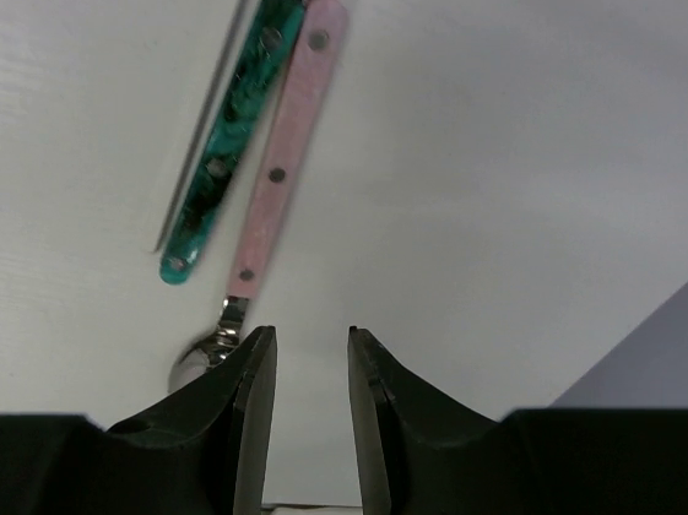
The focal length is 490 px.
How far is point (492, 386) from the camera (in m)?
0.29
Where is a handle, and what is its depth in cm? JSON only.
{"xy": [323, 31], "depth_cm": 14.4}
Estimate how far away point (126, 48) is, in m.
0.14
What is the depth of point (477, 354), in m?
0.27
